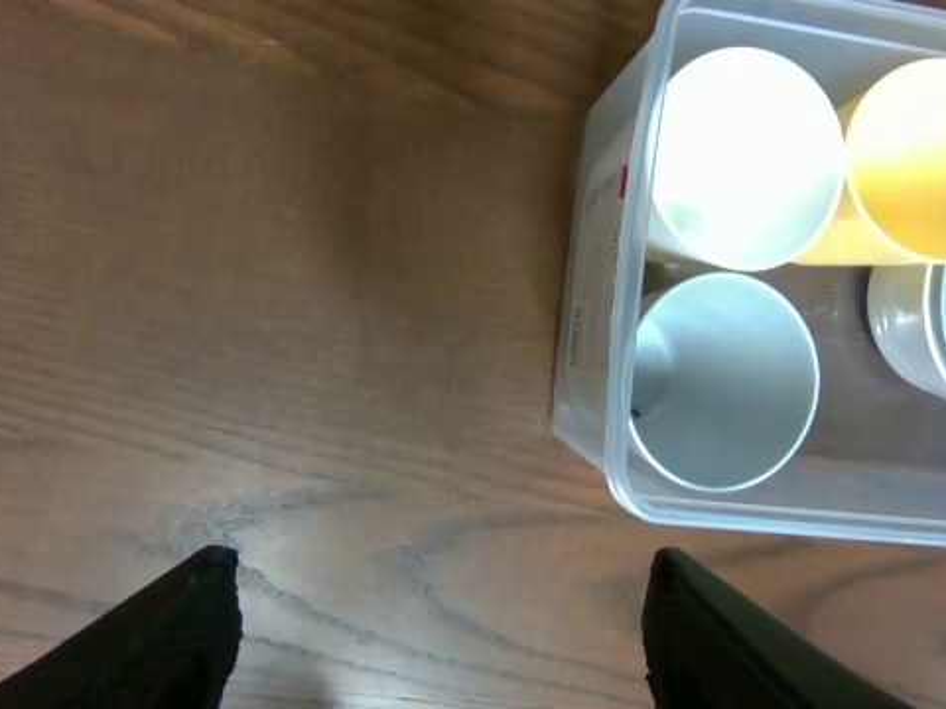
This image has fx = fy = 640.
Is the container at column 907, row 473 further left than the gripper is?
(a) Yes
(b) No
(b) No
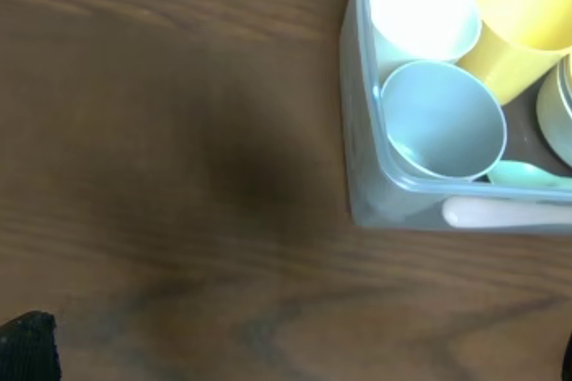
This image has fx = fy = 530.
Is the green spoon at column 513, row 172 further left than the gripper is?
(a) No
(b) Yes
(a) No
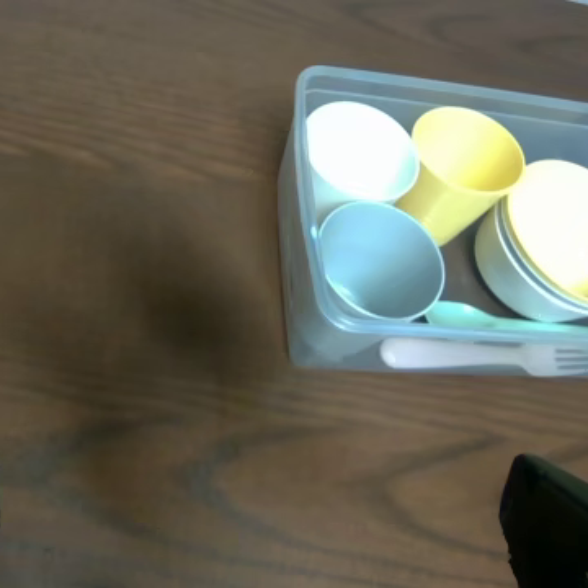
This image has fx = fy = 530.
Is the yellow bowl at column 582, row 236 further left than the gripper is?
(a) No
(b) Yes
(a) No
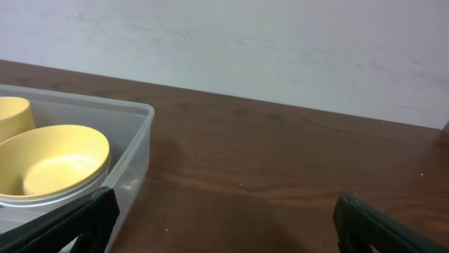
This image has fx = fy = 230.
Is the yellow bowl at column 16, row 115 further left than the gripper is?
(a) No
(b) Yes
(b) Yes
